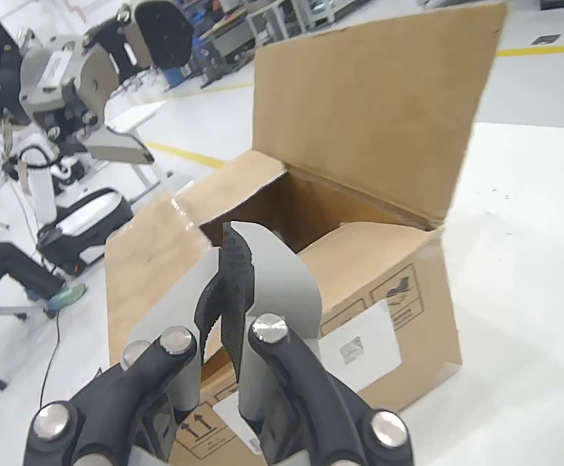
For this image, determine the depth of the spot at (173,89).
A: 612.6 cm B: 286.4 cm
A
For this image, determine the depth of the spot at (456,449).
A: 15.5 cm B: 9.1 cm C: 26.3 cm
C
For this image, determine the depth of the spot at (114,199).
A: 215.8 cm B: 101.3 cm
A
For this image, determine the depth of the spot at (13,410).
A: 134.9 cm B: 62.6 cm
A
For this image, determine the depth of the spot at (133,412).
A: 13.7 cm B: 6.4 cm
B
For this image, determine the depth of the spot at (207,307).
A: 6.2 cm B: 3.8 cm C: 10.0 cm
C
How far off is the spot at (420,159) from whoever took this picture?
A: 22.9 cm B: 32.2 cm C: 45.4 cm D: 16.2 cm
A
